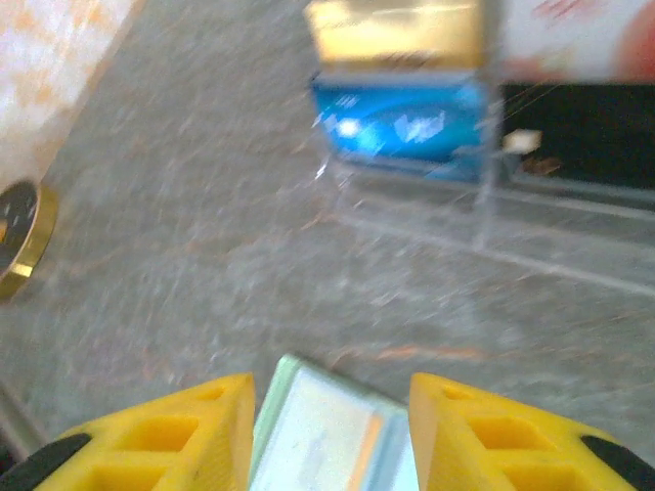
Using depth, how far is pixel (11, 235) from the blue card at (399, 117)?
47.4 cm
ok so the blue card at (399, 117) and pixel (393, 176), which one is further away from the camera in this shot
Pixel (393, 176)
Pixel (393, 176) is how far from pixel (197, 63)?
29.8 cm
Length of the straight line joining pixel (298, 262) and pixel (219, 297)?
6.9 cm
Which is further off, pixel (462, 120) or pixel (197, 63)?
Pixel (197, 63)
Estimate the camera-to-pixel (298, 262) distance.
27.1 cm
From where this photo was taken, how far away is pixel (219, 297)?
29.3 cm
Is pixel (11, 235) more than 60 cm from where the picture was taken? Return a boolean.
False
